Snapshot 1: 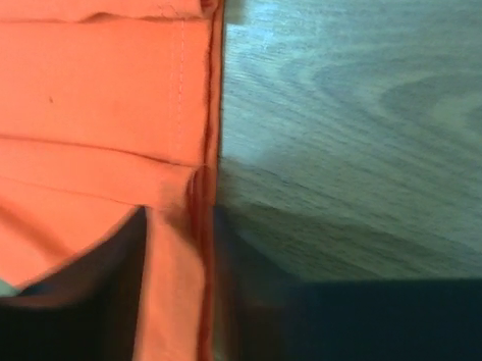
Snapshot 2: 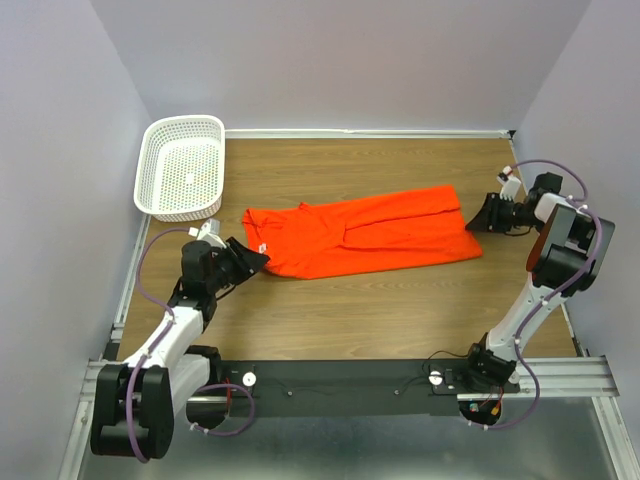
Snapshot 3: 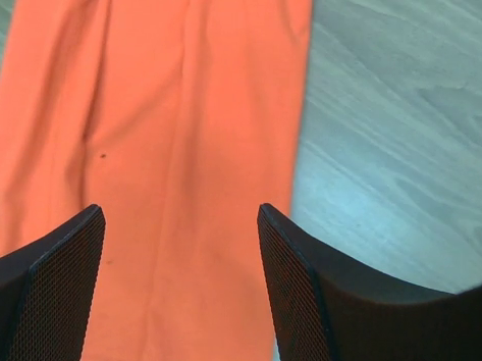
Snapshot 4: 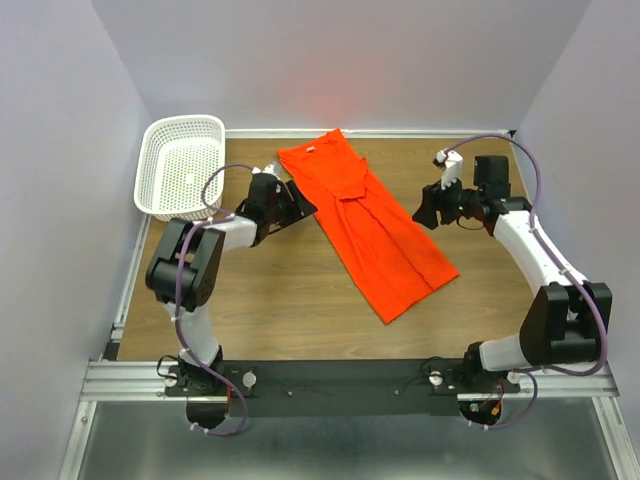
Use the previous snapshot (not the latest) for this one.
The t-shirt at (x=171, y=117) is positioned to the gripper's left.
